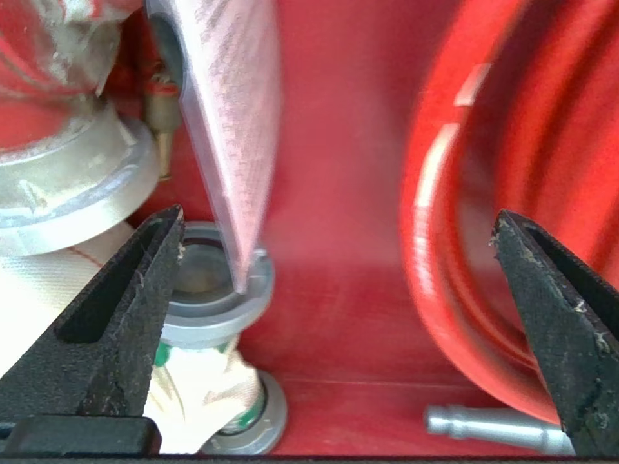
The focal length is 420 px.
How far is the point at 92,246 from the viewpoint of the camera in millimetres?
278

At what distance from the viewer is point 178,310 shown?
0.898ft

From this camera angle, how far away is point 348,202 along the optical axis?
12.41 inches

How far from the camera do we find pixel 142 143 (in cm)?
23.0

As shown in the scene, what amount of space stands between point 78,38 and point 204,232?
0.184m

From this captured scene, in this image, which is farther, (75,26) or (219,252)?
(219,252)

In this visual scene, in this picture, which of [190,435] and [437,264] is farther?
[190,435]

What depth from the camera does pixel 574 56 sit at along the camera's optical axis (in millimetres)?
180

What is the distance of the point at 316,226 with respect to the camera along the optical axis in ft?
1.097

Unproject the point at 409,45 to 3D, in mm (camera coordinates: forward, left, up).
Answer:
(235, -56, 104)

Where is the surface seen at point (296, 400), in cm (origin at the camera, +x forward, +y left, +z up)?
(49.7, 1.5, -20.0)

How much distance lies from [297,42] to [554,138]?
0.144m

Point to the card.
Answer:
[232,129]

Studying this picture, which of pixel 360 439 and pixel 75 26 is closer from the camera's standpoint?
pixel 75 26

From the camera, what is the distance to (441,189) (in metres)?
0.196

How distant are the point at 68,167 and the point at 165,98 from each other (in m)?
0.070

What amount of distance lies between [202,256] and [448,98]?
212 mm

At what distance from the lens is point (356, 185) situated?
304 millimetres
